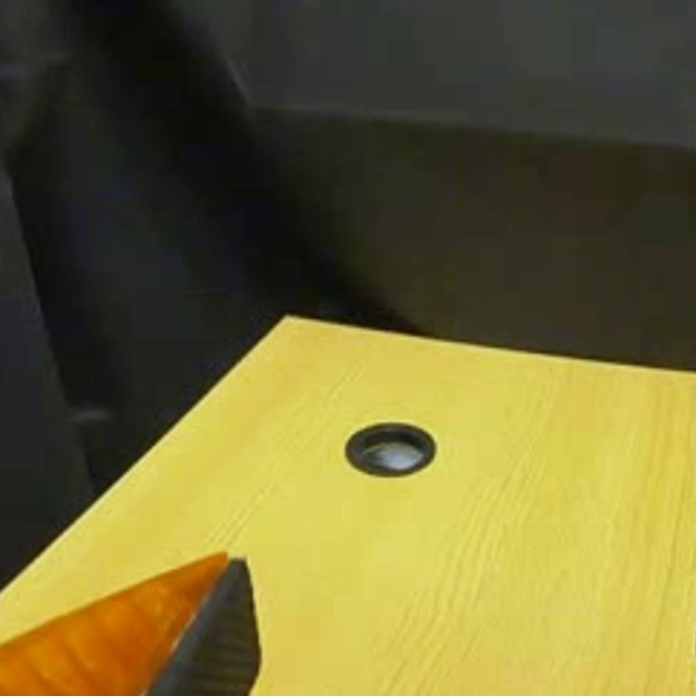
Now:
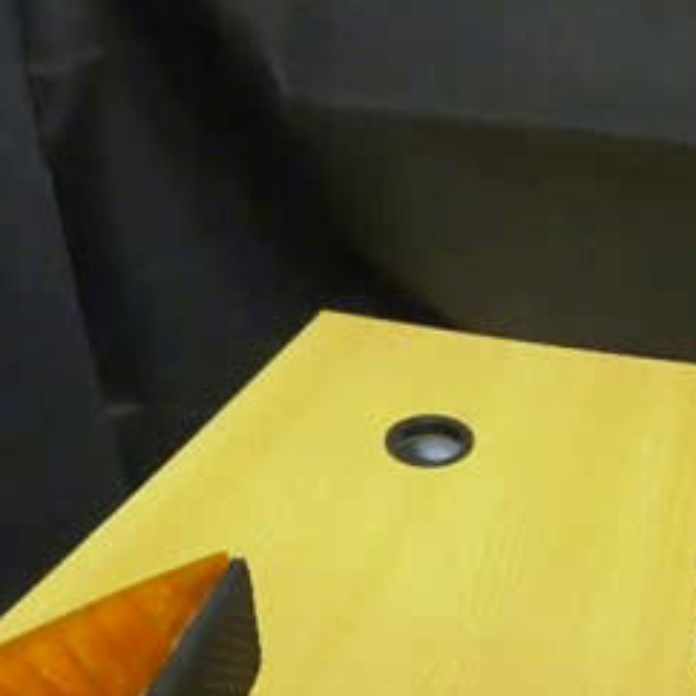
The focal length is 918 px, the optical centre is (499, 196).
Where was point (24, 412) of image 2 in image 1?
out of view
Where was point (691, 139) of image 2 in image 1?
[655, 141]
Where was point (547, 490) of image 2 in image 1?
[513, 496]
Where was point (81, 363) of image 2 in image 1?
[45, 371]
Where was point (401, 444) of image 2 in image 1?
[363, 452]
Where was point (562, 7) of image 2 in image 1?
[522, 7]
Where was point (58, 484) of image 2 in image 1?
[26, 492]
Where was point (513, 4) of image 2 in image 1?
[473, 5]
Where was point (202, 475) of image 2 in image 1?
[166, 483]
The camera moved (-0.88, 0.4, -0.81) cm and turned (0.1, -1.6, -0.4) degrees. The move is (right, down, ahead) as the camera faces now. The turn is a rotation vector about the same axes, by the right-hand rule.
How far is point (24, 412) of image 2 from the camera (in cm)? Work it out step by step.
Match in image 1: out of view, so can't triangulate
Depth by eye ~ 69.0 cm
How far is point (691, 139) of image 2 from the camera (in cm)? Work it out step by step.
Match in image 1: (655, 141)
Lens distortion: too large to triangulate
Depth by eye ~ 57.6 cm
